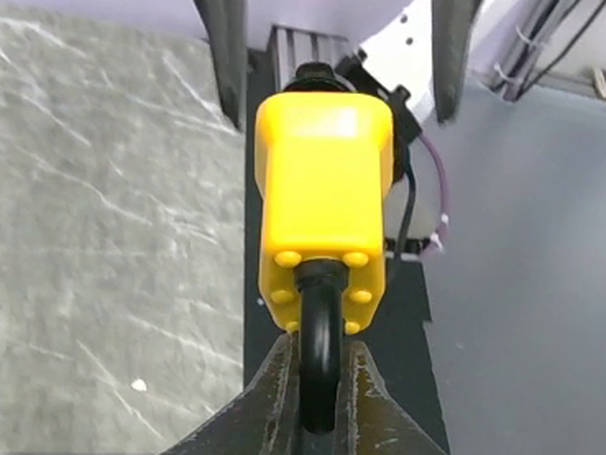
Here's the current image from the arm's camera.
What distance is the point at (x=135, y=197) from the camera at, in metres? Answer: about 0.564m
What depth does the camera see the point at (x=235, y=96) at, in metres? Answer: about 0.180m
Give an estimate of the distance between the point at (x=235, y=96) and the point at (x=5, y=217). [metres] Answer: about 0.401m
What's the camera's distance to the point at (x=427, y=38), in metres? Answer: about 0.479m
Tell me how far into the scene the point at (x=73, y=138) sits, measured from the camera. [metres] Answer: about 0.591m
